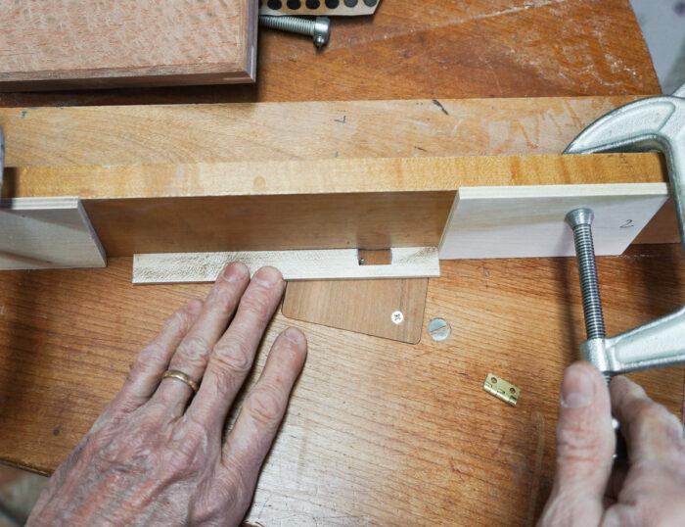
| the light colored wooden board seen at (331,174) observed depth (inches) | 14.4 |
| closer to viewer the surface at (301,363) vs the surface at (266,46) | surface at (301,363) |
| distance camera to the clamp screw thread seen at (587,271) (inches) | 14.6 |
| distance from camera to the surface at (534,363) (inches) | 15.9 |
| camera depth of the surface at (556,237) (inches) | 16.1 |
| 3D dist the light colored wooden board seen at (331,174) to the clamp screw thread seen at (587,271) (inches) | 6.0 |
